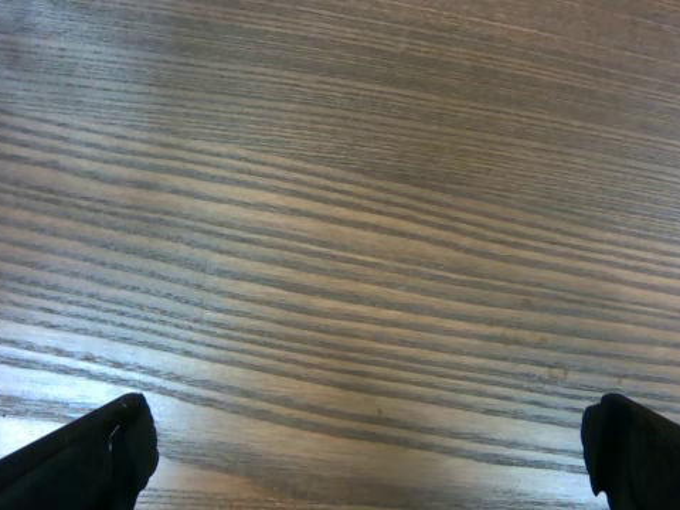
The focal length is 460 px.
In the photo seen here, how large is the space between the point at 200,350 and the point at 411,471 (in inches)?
4.32

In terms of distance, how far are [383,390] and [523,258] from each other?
87mm

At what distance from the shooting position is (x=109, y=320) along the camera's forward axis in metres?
0.198

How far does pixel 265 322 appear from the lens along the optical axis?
20.0 cm

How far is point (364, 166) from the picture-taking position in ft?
0.641

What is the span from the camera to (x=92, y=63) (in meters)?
0.189

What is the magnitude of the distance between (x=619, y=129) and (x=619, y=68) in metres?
0.027

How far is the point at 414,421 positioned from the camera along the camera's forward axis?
0.207m

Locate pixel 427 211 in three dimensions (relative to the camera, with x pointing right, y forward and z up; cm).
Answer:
(3.8, 19.8, 1.9)

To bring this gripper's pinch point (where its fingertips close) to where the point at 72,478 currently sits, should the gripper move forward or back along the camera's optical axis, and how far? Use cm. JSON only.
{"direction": "back", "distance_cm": 2.0}

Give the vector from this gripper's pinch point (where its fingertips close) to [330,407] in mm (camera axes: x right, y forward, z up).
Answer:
(-10, 110, -34)

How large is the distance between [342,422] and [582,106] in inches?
6.98

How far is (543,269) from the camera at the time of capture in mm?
202

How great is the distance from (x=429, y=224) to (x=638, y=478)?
0.133 meters

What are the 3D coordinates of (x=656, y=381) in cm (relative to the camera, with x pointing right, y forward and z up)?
(15.3, 20.9, -6.1)

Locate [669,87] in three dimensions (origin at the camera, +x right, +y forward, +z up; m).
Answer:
(0.150, 0.196, 0.076)

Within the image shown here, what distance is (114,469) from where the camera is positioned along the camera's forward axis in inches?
3.38

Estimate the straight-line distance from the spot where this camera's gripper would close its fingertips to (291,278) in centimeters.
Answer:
11.0

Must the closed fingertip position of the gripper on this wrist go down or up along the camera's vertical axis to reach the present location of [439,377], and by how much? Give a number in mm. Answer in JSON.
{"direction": "down", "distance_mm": 21}

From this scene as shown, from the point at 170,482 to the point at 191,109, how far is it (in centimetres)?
16.0

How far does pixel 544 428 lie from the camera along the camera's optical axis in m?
0.209

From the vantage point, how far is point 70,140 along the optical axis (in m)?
0.191
